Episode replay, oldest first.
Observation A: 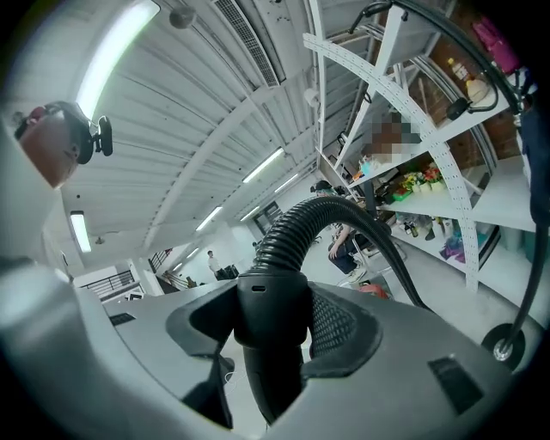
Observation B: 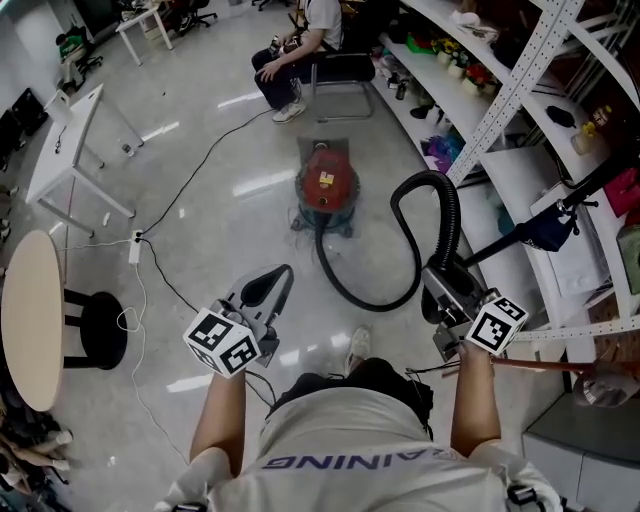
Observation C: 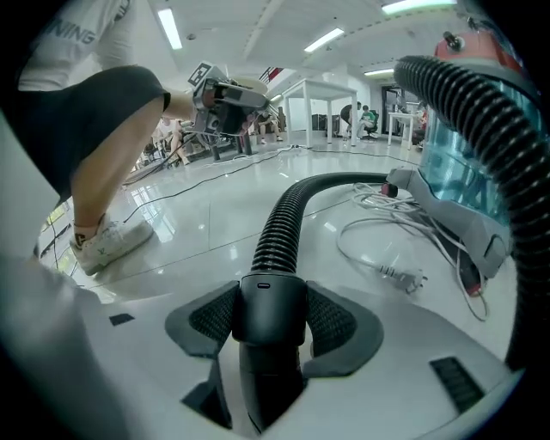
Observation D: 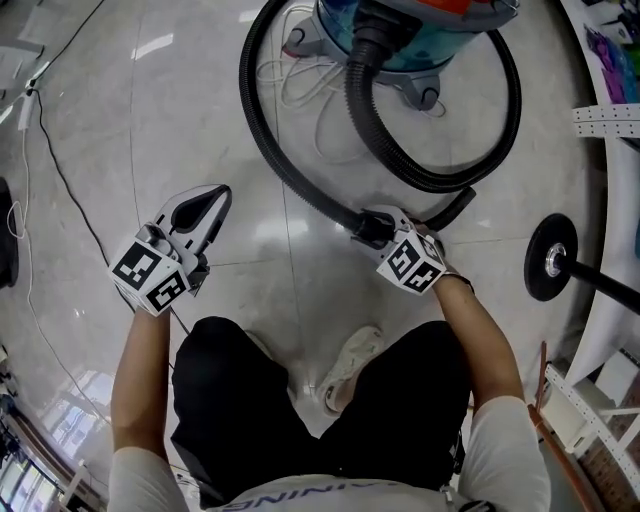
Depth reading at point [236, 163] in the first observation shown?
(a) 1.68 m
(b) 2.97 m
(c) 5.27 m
b
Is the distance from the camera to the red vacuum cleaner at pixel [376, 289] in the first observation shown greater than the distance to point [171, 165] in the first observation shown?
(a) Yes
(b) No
b
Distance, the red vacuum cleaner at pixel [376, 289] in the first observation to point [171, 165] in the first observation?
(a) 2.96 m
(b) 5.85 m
a
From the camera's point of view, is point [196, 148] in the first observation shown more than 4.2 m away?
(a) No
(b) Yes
a
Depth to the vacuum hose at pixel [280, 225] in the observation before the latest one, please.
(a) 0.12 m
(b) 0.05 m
a
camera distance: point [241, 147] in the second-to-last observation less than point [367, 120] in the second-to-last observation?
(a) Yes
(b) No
a
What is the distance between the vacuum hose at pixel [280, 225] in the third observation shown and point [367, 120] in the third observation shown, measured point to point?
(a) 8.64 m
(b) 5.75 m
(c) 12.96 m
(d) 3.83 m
b
